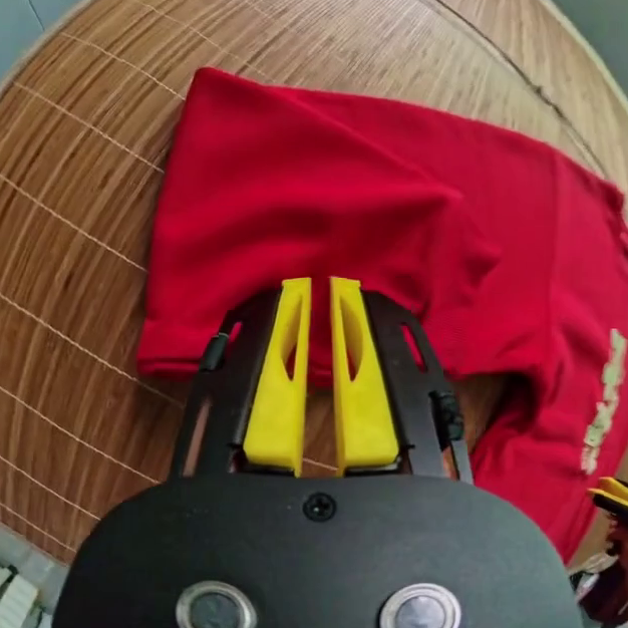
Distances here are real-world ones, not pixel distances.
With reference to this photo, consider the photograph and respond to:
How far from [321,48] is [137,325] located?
238 millimetres

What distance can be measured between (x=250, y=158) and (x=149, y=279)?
91 millimetres

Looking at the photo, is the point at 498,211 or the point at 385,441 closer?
the point at 385,441

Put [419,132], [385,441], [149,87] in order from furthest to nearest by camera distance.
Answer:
1. [419,132]
2. [149,87]
3. [385,441]

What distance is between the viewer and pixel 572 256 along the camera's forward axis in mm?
223

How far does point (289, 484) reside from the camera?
5.3cm

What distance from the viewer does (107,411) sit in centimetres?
14.1

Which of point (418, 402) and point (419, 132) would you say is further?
point (419, 132)

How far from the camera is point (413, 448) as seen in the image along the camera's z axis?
0.07 metres

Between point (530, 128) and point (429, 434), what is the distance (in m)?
0.36

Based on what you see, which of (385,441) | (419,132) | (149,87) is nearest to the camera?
(385,441)

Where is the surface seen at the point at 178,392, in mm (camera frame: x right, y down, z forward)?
(-79, 47, 153)

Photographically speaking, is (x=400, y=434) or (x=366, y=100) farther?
(x=366, y=100)

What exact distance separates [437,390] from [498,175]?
0.23 m

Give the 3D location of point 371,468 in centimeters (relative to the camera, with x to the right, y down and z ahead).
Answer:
(1.4, 3.9, 6.4)

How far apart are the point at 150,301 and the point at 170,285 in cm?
1.5

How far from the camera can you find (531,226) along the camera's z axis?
20.7 cm

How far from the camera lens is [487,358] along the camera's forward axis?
184 millimetres

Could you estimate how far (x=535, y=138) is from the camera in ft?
0.74

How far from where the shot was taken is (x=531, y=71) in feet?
0.77

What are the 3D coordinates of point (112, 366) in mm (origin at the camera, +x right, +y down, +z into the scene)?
(-118, 33, 142)

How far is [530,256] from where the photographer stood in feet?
0.67

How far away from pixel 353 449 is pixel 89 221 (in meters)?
0.18
